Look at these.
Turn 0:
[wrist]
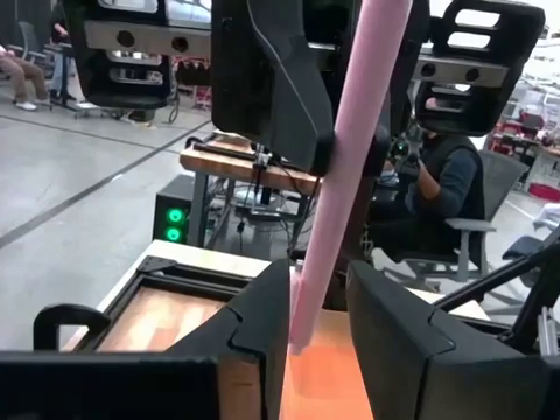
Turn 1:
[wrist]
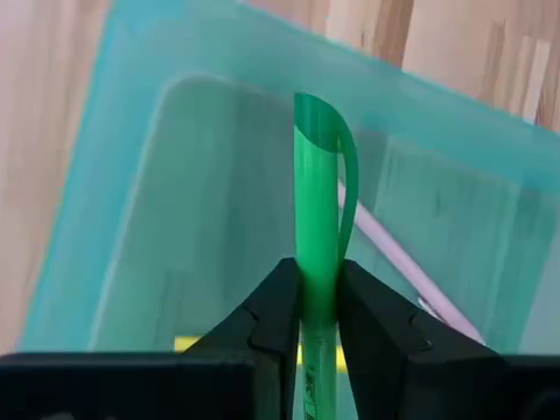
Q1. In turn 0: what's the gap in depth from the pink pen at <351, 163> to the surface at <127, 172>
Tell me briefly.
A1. My estimate is 3.87 m.

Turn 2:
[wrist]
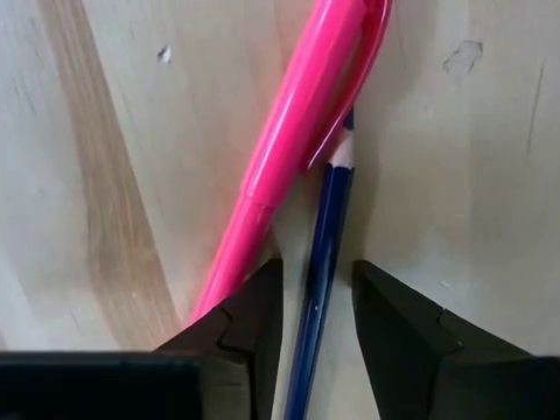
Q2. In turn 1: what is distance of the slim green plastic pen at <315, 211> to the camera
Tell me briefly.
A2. It's roughly 0.09 m from the lens.

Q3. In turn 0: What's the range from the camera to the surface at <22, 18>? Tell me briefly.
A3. It's 4.88 m away.

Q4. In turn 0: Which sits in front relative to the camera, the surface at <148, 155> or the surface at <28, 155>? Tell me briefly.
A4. That would be the surface at <28, 155>.

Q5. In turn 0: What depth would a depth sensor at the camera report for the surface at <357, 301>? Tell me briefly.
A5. It's roughly 0.09 m from the lens.

